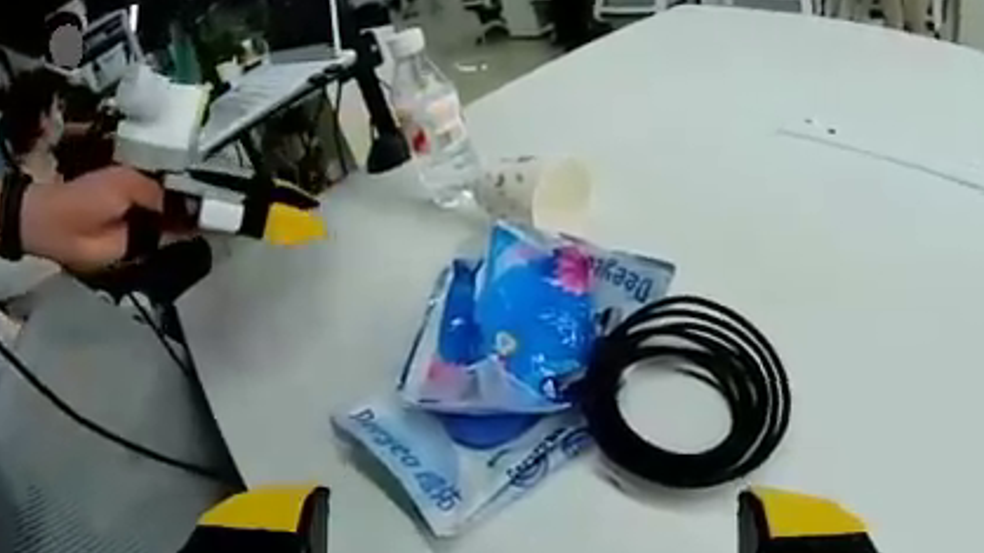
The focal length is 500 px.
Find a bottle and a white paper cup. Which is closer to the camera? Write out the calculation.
Bottle: at (427, 102), depth ≈ 42.2 cm
White paper cup: at (540, 194), depth ≈ 37.4 cm
Comparison: 37.4 < 42.2
Closer to the camera: white paper cup
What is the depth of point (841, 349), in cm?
25.3
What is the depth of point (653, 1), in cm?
257.9
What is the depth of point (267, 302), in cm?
43.9
